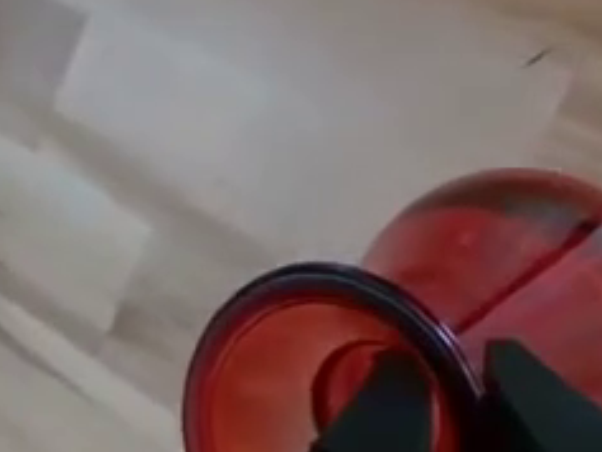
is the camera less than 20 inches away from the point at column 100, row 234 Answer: yes
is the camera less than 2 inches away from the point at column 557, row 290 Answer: no
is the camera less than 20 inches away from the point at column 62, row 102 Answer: yes
